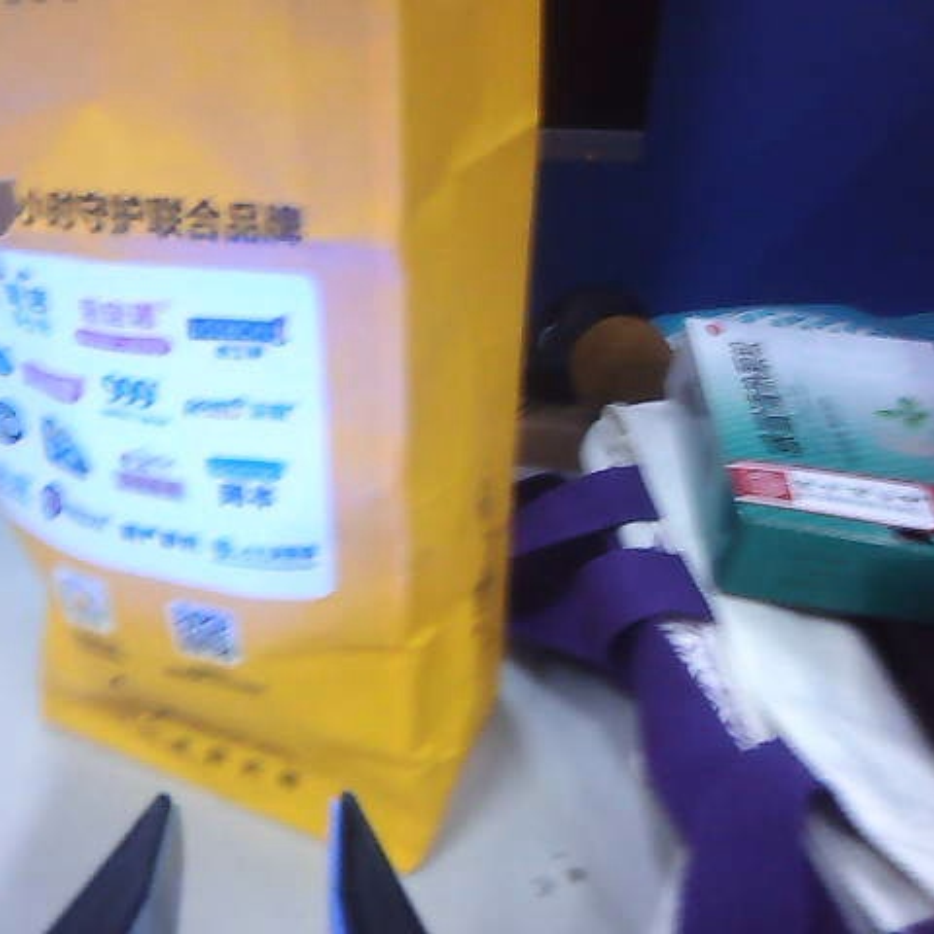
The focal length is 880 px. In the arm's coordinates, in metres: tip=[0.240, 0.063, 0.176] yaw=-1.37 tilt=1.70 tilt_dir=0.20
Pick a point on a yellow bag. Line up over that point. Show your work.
Yellow bag: at (213, 238)
Going straight down, the gripper lands: below the image
Gap right in the image ≈ -0.019 m
Gap up in the image ≈ 0.114 m
Image right, in the arm's axes = (cos(yaw), sin(yaw)) = (cos(-1.37), sin(-1.37)) = (0.199, -0.980)
Image up, in the arm's axes = (-sin(yaw), cos(yaw)) = (0.980, 0.199)
Move = gap right × image right + gap up × image up = -0.019 × (0.199, -0.980) + 0.114 × (0.980, 0.199) = (0.108, 0.041) m
New position = tip + move = (0.240, 0.063) + (0.108, 0.041) = (0.348, 0.104) m
Length of the move = √(0.108² + 0.041²) = 0.116 m
Already lined up (within 0.02 m)? 0.116 ≥ 0.02, so no
